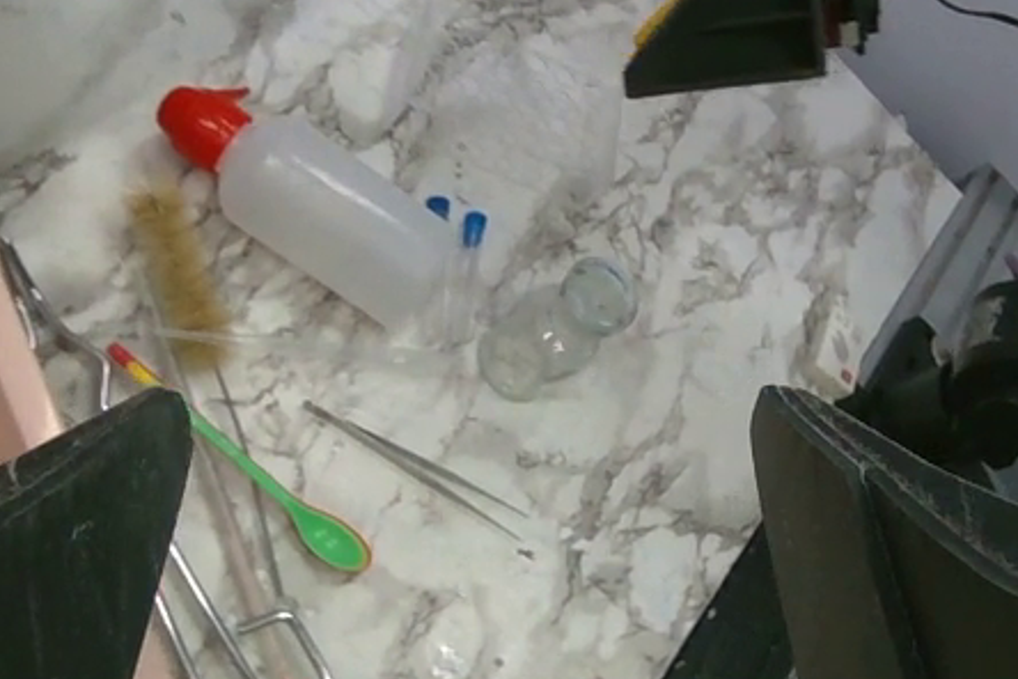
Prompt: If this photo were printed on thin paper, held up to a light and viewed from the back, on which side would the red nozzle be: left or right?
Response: right

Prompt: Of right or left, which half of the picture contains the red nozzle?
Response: left

